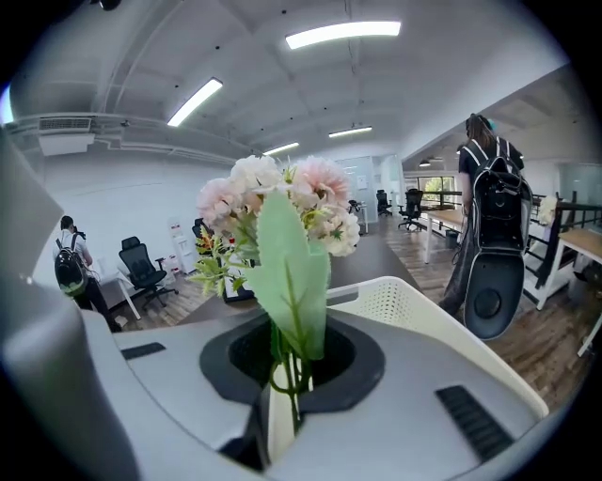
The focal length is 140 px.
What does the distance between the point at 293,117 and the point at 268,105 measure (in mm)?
902

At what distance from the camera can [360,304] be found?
0.876 feet

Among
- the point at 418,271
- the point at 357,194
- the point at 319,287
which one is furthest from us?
the point at 357,194

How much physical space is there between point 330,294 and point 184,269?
373.3cm

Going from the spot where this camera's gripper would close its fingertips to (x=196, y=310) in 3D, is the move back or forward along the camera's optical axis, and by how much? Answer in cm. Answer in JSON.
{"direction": "forward", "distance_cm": 34.9}

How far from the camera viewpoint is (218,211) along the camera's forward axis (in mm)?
101

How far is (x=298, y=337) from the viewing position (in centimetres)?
7.3

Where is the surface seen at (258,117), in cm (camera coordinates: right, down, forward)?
(-111.7, -325.3, 314.0)

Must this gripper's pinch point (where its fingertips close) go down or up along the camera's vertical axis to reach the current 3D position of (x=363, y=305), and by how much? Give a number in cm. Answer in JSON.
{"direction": "down", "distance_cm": 9.2}

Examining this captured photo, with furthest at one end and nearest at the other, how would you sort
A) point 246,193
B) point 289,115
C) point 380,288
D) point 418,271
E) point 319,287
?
point 289,115, point 418,271, point 380,288, point 246,193, point 319,287

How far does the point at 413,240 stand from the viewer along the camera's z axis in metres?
2.541

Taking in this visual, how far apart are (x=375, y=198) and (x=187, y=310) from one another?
17.987ft

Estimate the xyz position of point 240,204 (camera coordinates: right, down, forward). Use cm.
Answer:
(-4.4, -2.4, 10.1)

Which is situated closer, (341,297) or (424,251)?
(341,297)

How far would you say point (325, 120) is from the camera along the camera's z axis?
3600 mm

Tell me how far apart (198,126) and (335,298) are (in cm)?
473.9

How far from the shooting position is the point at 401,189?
152.57 inches

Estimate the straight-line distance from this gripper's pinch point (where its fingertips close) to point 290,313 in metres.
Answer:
0.038

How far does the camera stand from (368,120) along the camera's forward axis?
134.85 inches

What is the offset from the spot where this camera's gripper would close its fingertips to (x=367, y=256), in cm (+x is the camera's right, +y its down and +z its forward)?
(35.7, 5.1, 58.0)

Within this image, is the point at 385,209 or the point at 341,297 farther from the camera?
the point at 385,209

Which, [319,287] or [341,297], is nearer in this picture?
[319,287]

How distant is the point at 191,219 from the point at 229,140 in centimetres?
245.0

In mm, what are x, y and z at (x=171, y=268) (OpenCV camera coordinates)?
(-2861, 709, 2527)

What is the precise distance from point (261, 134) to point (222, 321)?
5.329 metres

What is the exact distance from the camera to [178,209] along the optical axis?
2783 mm

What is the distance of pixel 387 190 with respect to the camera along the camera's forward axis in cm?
434.4
